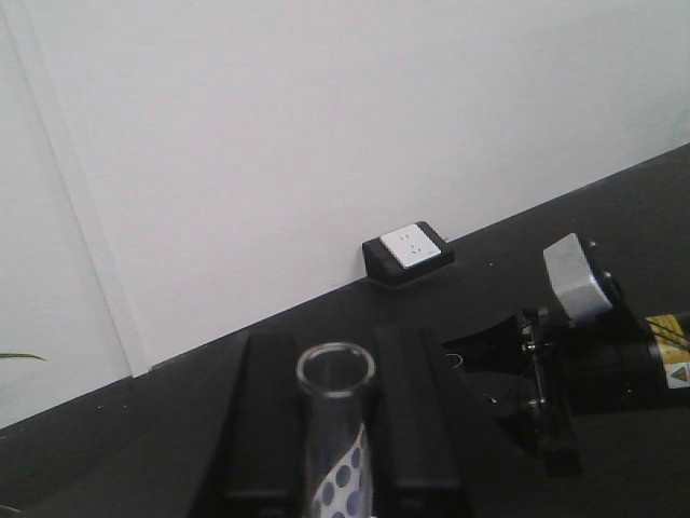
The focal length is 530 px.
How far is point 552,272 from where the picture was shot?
1.185ft

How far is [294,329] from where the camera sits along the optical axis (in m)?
0.881

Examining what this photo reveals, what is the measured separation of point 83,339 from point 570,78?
1.124 meters

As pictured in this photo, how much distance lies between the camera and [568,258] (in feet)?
1.176

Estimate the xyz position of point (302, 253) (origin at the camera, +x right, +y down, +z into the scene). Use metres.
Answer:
(-0.059, 0.030, 0.955)

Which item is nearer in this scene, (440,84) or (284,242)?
(284,242)

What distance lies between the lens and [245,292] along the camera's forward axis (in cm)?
91.3

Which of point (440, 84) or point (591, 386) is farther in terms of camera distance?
point (440, 84)

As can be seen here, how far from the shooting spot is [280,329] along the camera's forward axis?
0.890 metres

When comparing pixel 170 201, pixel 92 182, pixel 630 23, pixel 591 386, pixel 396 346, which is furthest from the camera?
pixel 630 23

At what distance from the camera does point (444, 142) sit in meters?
1.069

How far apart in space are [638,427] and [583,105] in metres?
0.918

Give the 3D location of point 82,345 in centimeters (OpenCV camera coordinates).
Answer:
(-37.6, 16.2, 79.3)

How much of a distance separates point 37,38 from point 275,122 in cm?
35.2

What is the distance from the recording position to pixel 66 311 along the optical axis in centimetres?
77.2

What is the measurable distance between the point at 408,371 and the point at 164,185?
2.512 ft

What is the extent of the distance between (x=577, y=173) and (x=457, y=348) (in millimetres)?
994

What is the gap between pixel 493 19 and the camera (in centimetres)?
107.1

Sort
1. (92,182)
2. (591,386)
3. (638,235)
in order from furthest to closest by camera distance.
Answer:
(638,235)
(92,182)
(591,386)

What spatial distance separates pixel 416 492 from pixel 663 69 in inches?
63.60

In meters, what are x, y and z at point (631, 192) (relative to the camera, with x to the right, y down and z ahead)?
(0.662, -0.099, 1.196)

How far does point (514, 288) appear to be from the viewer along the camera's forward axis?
865mm

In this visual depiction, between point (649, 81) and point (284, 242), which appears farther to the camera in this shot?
point (649, 81)
